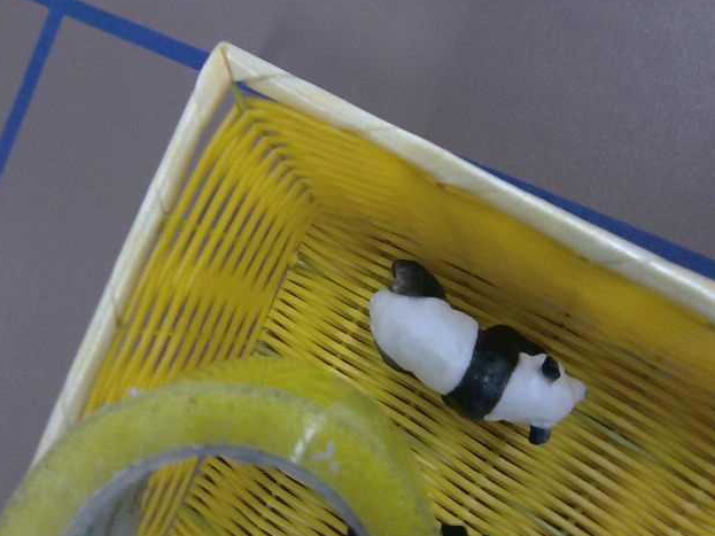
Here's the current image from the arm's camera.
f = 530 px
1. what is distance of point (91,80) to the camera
28.1 cm
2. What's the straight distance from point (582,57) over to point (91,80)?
24.3 cm
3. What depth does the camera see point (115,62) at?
27.7 cm
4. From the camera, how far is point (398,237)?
22.7 cm
